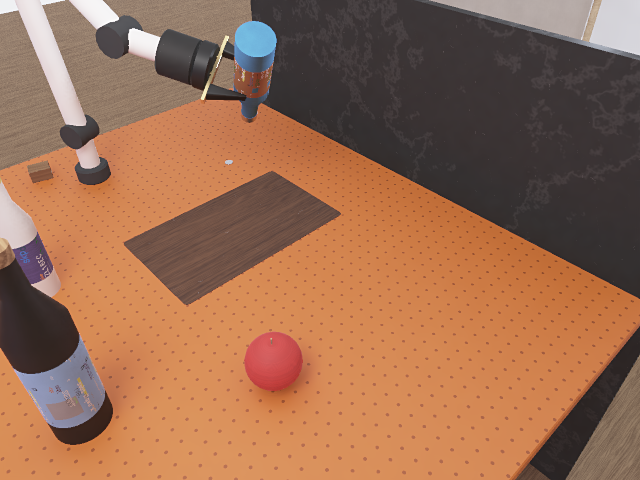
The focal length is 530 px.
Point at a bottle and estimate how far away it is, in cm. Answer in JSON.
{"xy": [253, 65], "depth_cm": 78.3}
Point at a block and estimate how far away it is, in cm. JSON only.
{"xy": [40, 171], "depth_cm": 113.9}
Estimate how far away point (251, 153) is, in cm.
123.3
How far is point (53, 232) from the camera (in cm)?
101.6
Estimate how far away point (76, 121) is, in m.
1.06
